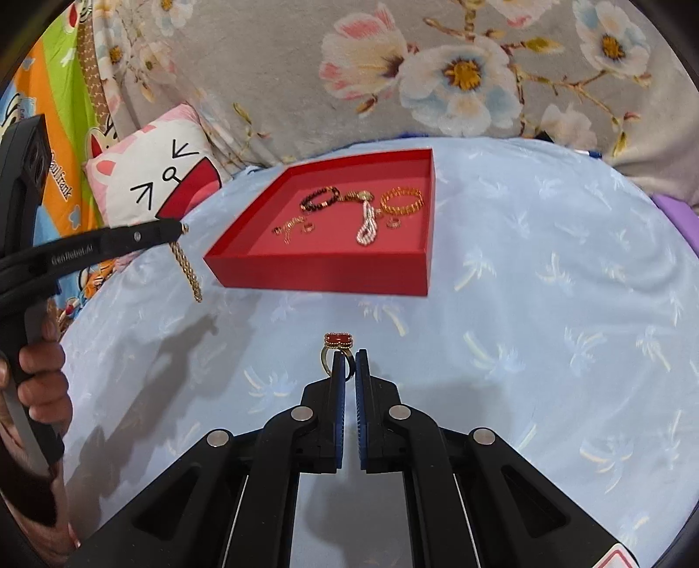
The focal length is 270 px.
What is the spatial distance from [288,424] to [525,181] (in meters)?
0.401

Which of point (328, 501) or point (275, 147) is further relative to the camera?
point (275, 147)

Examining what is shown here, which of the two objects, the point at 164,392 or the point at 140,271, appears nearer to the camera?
the point at 164,392

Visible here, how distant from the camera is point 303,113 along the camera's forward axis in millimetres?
477

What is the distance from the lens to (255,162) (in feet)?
2.020

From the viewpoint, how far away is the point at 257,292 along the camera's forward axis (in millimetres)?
283

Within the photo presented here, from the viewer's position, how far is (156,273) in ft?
1.306

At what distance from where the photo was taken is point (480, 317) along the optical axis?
7.72 inches

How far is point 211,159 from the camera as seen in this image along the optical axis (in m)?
0.555

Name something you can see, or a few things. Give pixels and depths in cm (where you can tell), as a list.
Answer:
- red tray (315, 271): 23.9 cm
- chain (188, 268)
- red stone (338, 343): 13.2 cm

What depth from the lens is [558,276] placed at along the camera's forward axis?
201 mm

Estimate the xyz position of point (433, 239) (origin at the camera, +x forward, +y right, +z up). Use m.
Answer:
(0.273, 0.087, 0.057)

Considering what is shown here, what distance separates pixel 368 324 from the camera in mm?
221

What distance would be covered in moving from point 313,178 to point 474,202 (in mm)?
263

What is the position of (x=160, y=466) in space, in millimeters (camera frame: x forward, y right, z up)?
(155, -166, -150)

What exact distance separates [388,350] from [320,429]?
5.14 inches

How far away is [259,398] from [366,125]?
20.56 inches

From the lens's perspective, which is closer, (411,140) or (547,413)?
(547,413)
